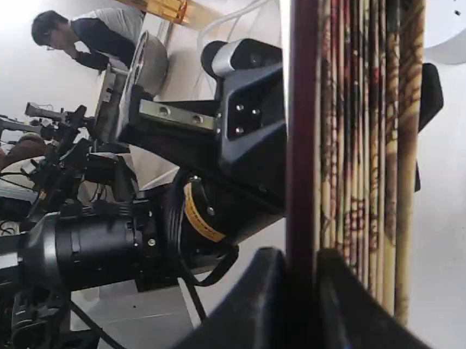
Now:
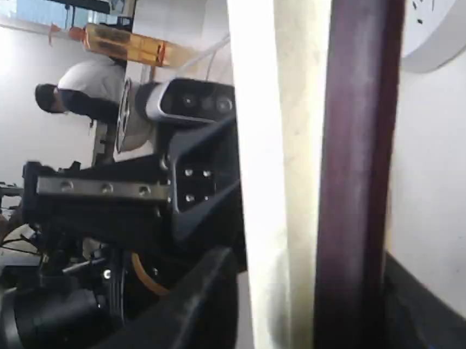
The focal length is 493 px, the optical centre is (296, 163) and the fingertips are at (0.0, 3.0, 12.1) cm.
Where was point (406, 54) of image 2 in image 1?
[439, 41]
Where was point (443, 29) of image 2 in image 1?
out of view
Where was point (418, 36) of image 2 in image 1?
[456, 28]
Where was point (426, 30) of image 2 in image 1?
[464, 22]
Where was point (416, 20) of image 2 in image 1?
[454, 11]
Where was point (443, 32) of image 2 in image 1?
out of view
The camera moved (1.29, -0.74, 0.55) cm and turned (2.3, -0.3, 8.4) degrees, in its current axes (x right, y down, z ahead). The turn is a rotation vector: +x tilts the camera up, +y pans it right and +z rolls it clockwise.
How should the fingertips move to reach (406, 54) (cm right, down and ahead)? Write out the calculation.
Match in image 1: (439, 41)
Lens distortion: small
Corrected for the turn = (439, 41) rotated by (-2.3, 0.3, -8.4) degrees = (423, 42)
Shift in x = 423 - 406 = 17 px
Pixels from centre = 423 - 296 = 127 px
Depth = (focal length * move right - pixels from centre * move ahead) / shift = (493 * 1.29 - 127 * 0.55) / 17 = (635.97 - 69.85) / 17 = 566.12 / 17 = 33.3 cm
Right of the camera = (x - centre x) * depth / focal length = (406 - 296) * 33.3 / 493 = 7.4 cm
Down from the camera = (y - centre y) * depth / focal length = (54 - 163) * 33.3 / 493 = -7.4 cm
Offset = (right, down, depth) - fingertips = (7.4, -7.4, 33.3) - (0.0, 3.0, 12.1) = (7.4, -10.4, 21.2) cm
Would closing now pinch that exact spot? no
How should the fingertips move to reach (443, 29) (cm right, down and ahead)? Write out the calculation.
Match in image 1: out of view, so can't triangulate
Depth: about 30.8 cm
Right of the camera = (x - centre x) * depth / focal length = (443 - 296) * 30.8 / 493 = 9.2 cm
Down from the camera = (y - centre y) * depth / focal length = (29 - 163) * 30.8 / 493 = -8.4 cm
Offset = (right, down, depth) - fingertips = (9.2, -8.4, 30.8) - (0.0, 3.0, 12.1) = (9.2, -11.4, 18.7) cm
Would closing now pinch that exact spot? no
